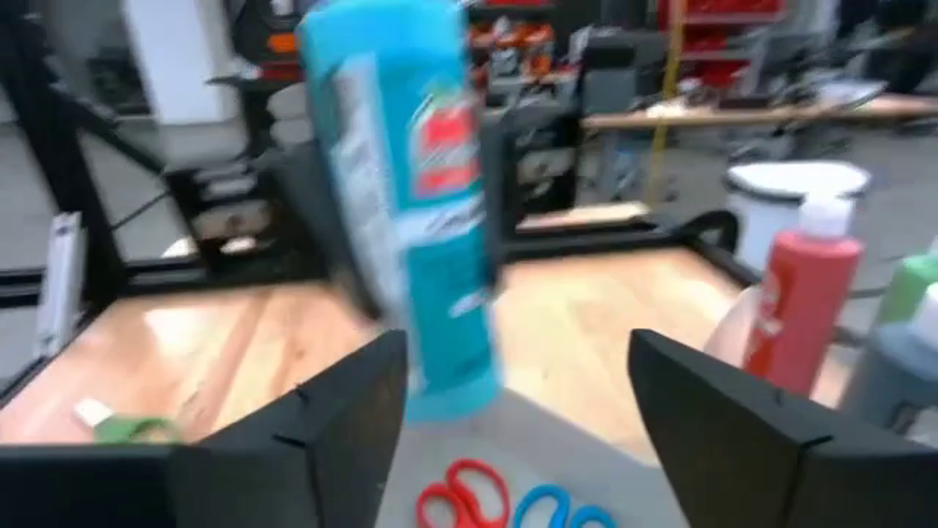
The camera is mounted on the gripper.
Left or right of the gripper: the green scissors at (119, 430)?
The answer is left.
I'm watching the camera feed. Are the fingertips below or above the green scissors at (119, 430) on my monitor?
The fingertips appear above the green scissors at (119, 430) in the image.
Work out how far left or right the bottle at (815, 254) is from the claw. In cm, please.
It's 20.8cm to the right.
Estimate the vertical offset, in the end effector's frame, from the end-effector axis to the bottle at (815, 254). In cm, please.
You'd move 4.2cm down.
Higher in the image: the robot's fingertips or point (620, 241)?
Point (620, 241) is higher in the image.
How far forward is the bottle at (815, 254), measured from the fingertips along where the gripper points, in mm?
I'd say 189mm.
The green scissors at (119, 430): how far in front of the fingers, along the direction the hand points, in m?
Roughly 0.196m.
